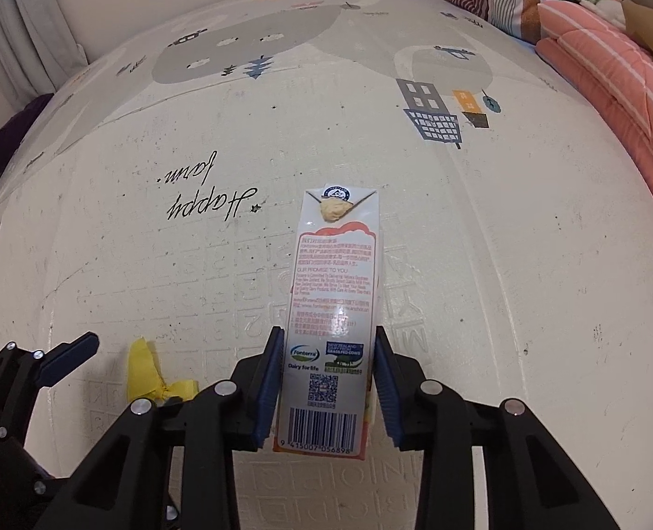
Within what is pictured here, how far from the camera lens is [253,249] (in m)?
0.191

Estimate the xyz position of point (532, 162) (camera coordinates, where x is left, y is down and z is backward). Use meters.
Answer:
(-0.199, -0.099, -0.211)

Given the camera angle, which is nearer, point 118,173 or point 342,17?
point 118,173

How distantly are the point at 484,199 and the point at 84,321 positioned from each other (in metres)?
0.345

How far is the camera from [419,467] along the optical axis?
0.423 ft

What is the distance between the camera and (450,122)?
23.0cm

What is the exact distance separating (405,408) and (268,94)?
0.295 metres

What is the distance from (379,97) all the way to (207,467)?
0.958 feet

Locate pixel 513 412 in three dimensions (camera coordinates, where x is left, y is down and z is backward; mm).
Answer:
(-51, 41, -58)

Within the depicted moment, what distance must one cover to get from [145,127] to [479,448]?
1.400 feet

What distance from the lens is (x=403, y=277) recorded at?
0.175m

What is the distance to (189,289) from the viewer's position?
183 millimetres

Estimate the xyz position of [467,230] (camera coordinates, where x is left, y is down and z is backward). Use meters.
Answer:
(-0.100, -0.025, -0.185)

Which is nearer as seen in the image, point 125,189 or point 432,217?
point 432,217

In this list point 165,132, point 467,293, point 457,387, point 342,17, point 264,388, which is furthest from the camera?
point 342,17

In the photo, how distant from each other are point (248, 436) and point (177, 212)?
0.655 ft

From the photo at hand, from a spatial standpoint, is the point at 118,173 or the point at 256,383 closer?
the point at 256,383

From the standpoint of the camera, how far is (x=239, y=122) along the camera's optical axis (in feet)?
0.791

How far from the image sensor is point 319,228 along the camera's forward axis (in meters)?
0.123

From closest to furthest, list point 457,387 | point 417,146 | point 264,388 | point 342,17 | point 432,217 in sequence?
point 264,388 < point 457,387 < point 432,217 < point 417,146 < point 342,17

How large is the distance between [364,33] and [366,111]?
25.1cm

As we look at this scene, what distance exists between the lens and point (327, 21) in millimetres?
383

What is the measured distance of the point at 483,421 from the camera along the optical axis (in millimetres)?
63
